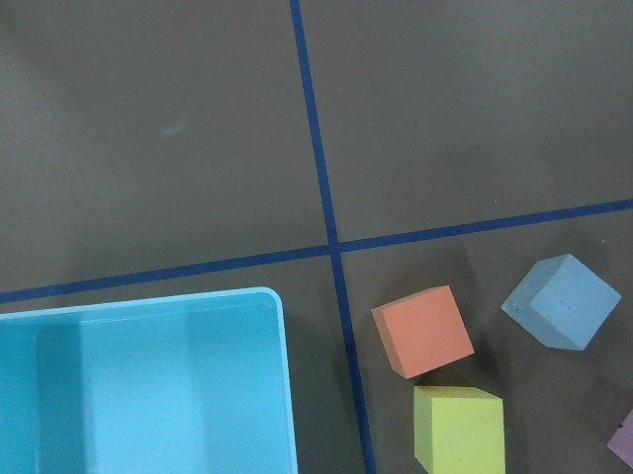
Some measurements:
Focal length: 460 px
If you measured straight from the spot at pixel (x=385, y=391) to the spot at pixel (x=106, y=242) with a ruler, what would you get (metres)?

It's about 0.301 metres.

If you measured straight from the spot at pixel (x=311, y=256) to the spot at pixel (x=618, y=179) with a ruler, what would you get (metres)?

It's about 0.329 metres.

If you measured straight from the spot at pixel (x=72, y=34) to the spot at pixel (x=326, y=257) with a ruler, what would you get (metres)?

It's about 0.346 metres.

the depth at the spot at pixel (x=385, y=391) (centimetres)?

The spot at pixel (x=385, y=391) sits about 43.3 centimetres away.

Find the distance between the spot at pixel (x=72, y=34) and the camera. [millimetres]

It's roughly 467 millimetres from the lens.

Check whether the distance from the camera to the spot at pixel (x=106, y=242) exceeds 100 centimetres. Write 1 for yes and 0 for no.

0

